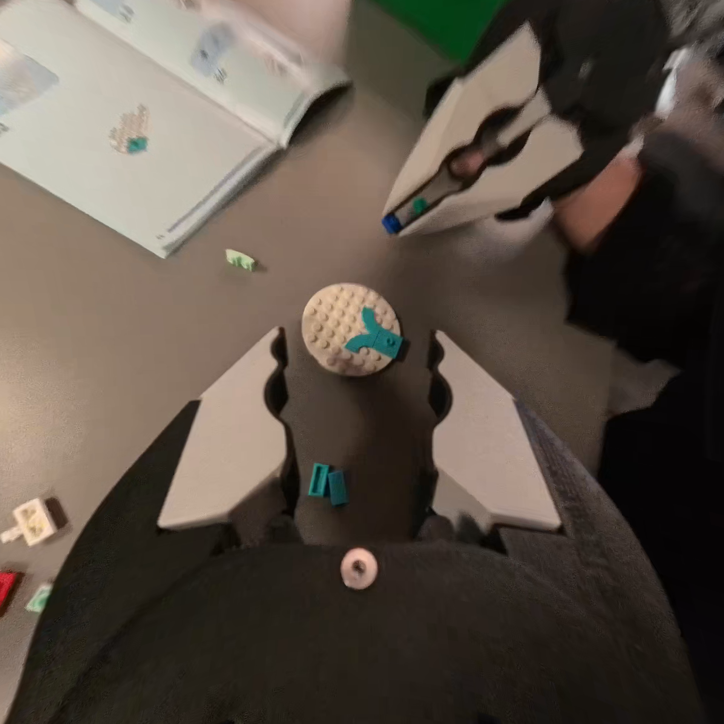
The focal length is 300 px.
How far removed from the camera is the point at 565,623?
4.4 cm

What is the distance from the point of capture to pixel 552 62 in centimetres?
15.0

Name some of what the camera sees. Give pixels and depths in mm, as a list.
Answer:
- round white plate (341, 333): 190 mm
- small blue brick (391, 224): 151 mm

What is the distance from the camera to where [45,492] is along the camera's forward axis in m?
0.130

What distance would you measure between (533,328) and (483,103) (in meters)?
0.157

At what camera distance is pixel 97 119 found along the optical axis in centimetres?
19.0

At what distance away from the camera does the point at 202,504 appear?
0.063 meters

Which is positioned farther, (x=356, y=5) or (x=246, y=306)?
(x=356, y=5)

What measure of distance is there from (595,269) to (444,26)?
1.016 feet

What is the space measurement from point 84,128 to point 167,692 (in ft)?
0.911

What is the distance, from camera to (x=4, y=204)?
163mm

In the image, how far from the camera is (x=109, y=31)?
21.5 centimetres

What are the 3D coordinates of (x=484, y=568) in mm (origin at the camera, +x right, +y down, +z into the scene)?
(20, 34, 50)

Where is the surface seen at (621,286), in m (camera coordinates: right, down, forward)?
(0.206, -0.060, 0.240)

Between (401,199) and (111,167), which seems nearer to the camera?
(401,199)

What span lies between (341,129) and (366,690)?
1.056 ft

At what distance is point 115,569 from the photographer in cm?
5.3

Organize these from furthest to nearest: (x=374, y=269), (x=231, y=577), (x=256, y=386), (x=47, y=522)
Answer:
(x=374, y=269) → (x=47, y=522) → (x=256, y=386) → (x=231, y=577)
